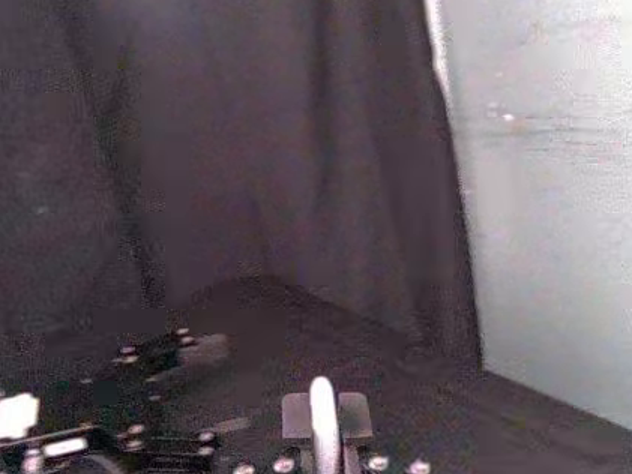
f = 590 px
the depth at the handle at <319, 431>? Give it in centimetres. 14.3 centimetres
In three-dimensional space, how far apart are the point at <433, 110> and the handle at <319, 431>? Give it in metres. 0.749 metres
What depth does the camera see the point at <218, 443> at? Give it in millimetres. 363 millimetres
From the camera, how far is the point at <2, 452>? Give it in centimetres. 33.9 centimetres
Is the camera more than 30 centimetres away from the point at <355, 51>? Yes
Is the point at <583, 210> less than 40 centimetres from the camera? No
